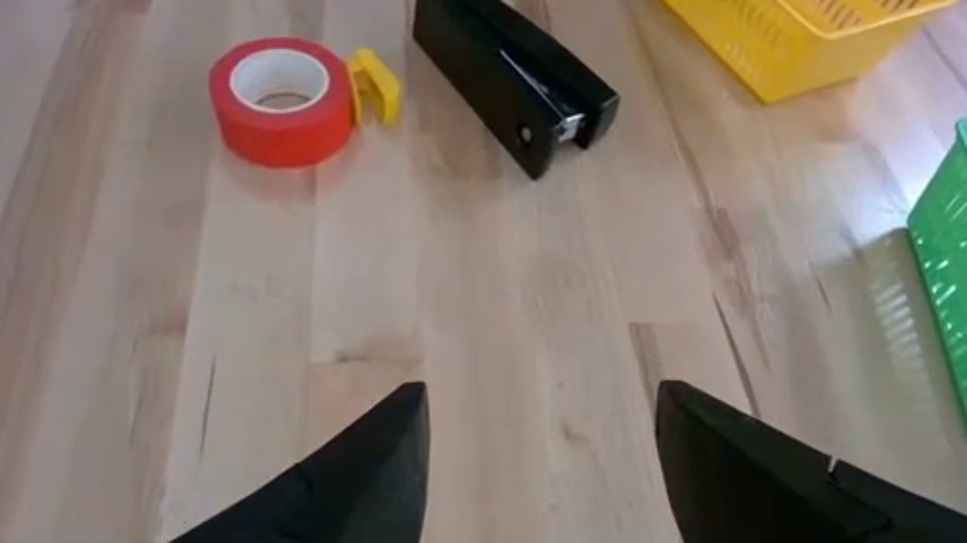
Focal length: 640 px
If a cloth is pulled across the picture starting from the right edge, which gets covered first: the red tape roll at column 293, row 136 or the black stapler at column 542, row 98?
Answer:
the black stapler
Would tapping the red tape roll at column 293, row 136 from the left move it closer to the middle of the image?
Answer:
yes
